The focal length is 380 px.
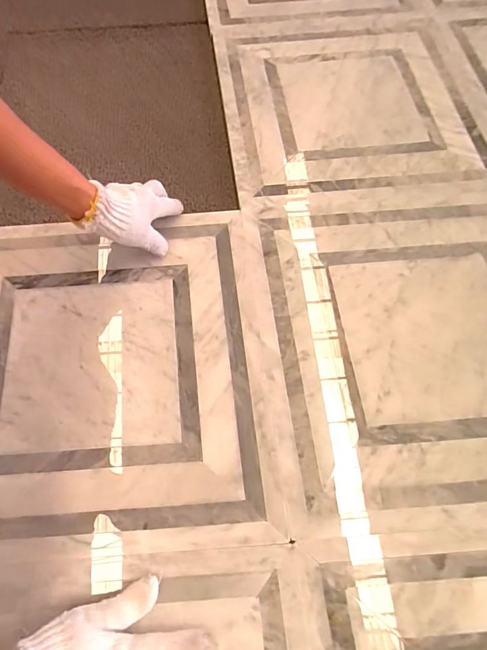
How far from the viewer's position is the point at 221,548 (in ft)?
1.235

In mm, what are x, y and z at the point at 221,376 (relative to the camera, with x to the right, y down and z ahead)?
(-29, 59, 438)

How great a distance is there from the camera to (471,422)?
1.495 feet

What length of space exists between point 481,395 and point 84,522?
0.449 metres

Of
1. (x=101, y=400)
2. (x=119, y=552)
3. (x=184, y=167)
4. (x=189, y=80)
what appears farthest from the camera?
(x=189, y=80)

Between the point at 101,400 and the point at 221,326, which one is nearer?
the point at 101,400

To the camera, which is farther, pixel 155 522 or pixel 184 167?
pixel 184 167

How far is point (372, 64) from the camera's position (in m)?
0.682

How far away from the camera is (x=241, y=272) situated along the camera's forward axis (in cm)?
49.3

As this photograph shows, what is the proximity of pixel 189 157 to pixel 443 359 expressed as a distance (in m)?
0.443

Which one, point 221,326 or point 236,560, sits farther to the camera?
point 221,326

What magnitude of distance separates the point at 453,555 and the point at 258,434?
21.1 cm

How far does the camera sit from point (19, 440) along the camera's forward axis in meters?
0.383

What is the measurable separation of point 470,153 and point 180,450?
0.594m

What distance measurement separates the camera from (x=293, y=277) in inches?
19.55

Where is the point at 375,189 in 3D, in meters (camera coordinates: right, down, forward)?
(0.180, -0.193, 0.570)

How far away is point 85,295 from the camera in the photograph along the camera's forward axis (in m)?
0.453

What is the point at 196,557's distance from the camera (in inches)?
14.61

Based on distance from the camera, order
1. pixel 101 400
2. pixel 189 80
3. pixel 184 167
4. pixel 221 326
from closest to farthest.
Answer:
pixel 101 400 → pixel 221 326 → pixel 184 167 → pixel 189 80

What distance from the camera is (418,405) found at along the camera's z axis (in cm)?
45.9

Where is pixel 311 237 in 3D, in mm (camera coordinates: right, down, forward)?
(84, -118, 523)

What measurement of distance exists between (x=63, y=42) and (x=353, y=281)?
69.2cm

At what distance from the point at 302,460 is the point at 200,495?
112 mm
